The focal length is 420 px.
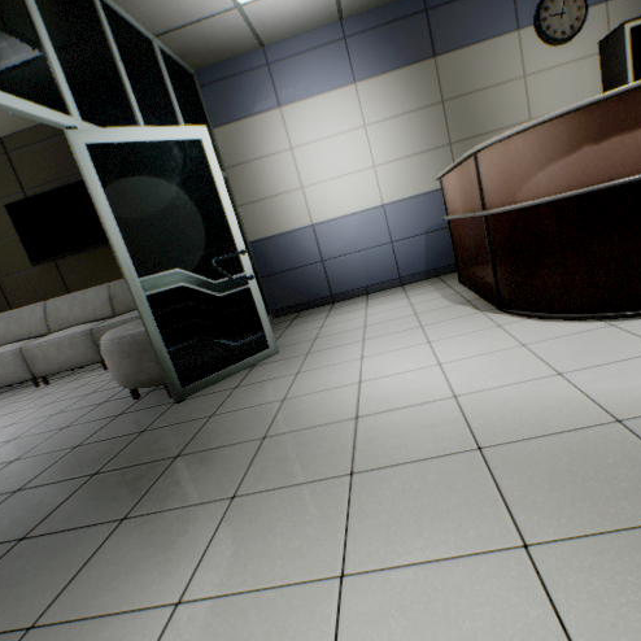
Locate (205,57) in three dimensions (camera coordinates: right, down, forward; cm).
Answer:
(-136, -313, 535)

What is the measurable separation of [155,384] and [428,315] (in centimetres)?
239

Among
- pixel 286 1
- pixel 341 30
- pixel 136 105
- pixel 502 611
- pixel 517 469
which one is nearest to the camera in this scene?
pixel 502 611

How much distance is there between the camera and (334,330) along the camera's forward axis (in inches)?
167

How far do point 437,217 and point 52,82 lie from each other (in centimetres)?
427

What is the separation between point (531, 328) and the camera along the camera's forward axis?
2615 millimetres

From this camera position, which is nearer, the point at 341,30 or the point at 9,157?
the point at 341,30

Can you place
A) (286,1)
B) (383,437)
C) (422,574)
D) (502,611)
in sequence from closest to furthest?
(502,611) < (422,574) < (383,437) < (286,1)

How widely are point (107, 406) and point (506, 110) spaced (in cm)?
560

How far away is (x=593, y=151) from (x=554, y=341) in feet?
3.42

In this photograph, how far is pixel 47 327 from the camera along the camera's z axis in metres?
6.38

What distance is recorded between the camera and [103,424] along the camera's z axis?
325 cm

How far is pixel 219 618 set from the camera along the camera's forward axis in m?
1.09

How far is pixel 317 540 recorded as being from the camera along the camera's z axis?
1.28 m

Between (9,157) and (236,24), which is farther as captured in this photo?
(9,157)

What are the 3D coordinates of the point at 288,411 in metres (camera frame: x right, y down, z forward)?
(-0.18, 0.54, 2.42)

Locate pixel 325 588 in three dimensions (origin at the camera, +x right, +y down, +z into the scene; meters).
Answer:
(0.01, 0.73, 1.08)

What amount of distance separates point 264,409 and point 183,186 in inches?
75.7

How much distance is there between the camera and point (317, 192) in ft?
18.9

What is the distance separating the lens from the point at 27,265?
21.3ft

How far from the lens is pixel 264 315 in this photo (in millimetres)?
3792

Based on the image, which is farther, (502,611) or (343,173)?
(343,173)

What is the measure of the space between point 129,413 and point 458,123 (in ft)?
16.4
